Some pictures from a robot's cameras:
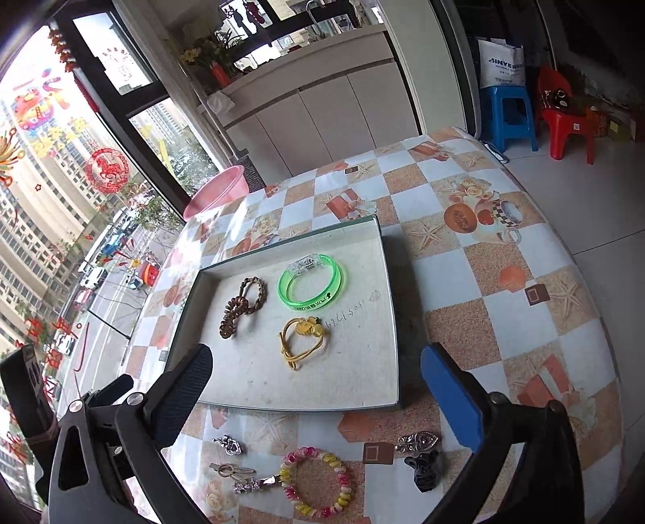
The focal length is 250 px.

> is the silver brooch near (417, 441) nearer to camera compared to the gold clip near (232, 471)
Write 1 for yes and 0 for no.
1
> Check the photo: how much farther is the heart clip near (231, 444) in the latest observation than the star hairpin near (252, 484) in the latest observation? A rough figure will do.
around 4 centimeters
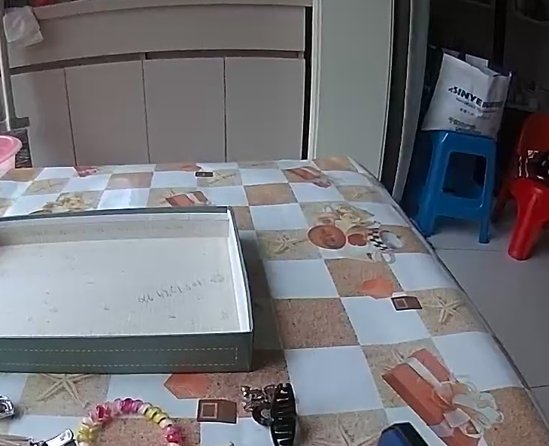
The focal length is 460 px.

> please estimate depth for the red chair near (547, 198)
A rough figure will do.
around 163 centimeters
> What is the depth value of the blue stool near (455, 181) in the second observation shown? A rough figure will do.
around 182 centimeters
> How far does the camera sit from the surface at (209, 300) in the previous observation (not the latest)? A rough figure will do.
around 37 centimeters
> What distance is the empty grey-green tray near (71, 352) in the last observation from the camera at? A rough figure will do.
around 29 centimeters
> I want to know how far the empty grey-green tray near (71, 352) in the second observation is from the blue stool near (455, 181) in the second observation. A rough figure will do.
around 180 centimeters
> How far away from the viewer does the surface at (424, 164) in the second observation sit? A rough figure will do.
around 176 centimeters
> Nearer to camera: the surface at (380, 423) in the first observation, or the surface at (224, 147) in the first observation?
the surface at (380, 423) in the first observation
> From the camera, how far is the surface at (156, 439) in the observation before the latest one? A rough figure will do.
around 5 centimeters
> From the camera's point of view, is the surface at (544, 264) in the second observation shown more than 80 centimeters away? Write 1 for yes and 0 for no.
1
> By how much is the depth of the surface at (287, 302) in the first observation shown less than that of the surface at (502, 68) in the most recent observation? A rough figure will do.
136 centimeters
